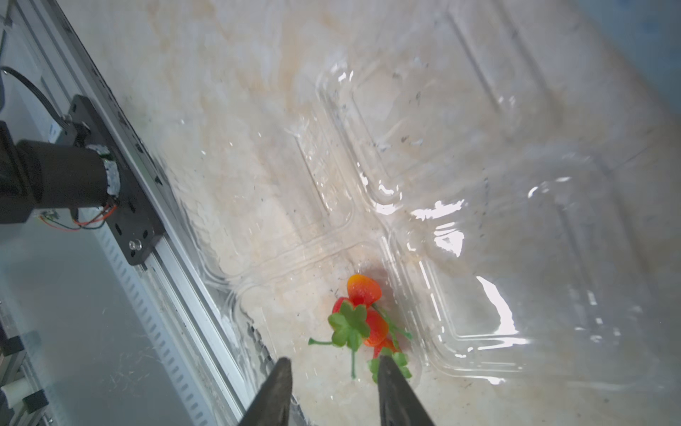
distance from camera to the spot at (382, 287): 6.9 inches
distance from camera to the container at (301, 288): 7.9 inches
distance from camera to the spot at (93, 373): 13.9 inches
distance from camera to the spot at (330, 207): 7.2 inches
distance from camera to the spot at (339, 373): 7.7 inches
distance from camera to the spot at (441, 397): 6.6 inches
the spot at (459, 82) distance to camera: 5.6 inches
